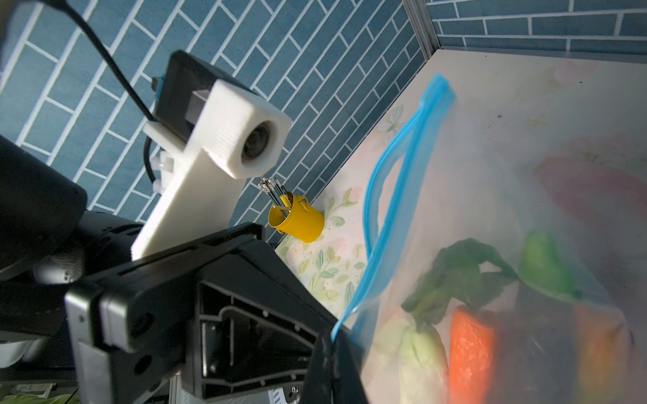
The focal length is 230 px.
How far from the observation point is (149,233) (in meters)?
0.100

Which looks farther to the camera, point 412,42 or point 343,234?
point 412,42

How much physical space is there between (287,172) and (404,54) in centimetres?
45.3

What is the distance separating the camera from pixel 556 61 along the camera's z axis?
1.325 feet

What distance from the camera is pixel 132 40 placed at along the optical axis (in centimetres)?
40.1

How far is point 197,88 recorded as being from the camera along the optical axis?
0.300 feet

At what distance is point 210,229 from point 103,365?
6.6 cm

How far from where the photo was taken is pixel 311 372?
71 mm

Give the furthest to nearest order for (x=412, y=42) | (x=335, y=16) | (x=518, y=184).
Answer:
(x=412, y=42), (x=335, y=16), (x=518, y=184)

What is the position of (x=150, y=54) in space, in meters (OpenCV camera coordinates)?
(-0.329, -0.271, 0.419)

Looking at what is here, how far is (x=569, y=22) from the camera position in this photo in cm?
38.2

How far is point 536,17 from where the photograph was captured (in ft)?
1.351

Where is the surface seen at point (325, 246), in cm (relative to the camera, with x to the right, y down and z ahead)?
(-1.0, 8.6, 58.5)

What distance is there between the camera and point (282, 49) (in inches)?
20.02

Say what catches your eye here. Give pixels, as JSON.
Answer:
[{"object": "light-blue zipper", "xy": [385, 224]}]

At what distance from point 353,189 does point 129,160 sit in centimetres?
50.8

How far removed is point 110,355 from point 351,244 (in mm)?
475

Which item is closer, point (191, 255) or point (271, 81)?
point (191, 255)
